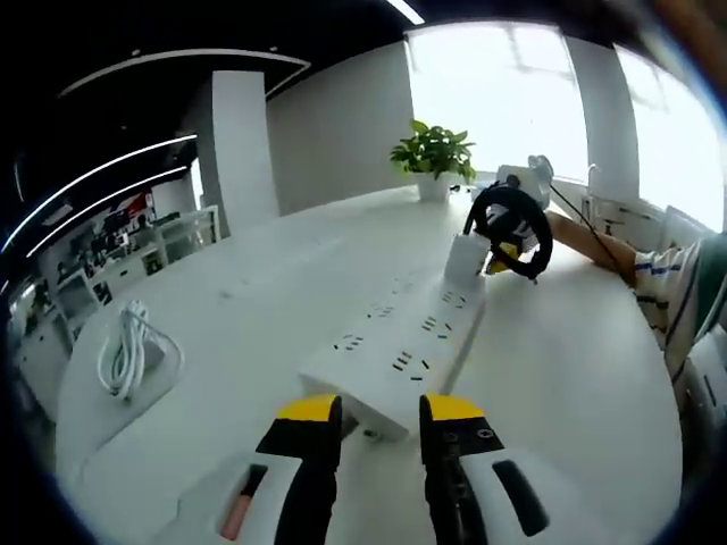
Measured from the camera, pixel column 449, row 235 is 19.2 in away.
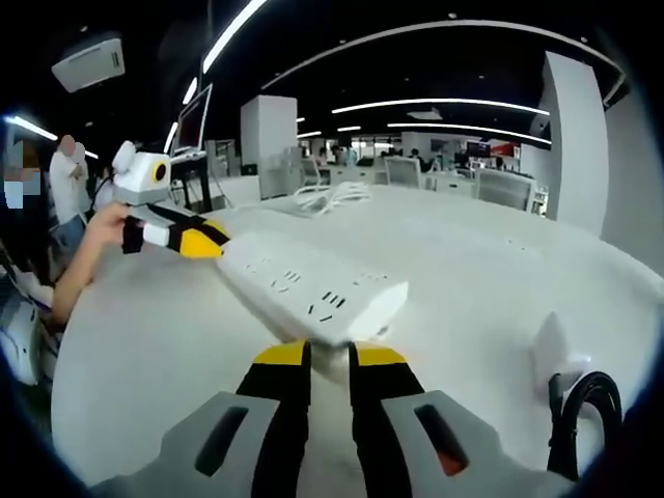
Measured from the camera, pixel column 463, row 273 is 8.9 in away.
